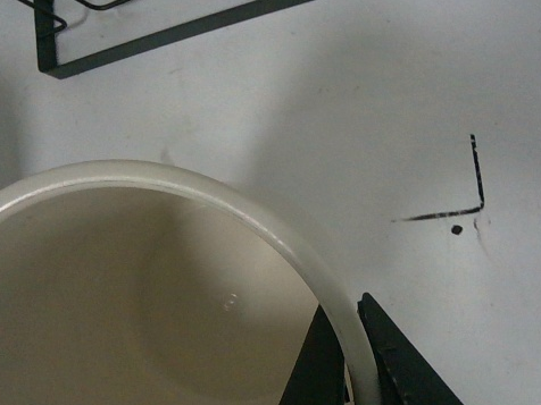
Camera-to-cup @ <121, 321> range? Tell me briefly. 15 cm, roughly.
Has the surface at <169, 362> got more than 20 cm of space between it and the camera? Answer yes or no. no
What's the range from the camera to the surface at <51, 158>? Tell me briefly. Looks like 30 cm.
Distance between the surface at <72, 45> and the cup @ <121, 321> please
Tell me briefly. Just about 22 cm.
How far does the surface at <421, 157> lie from the point of view of this shot? Tell me briefly. Depth: 22 cm.
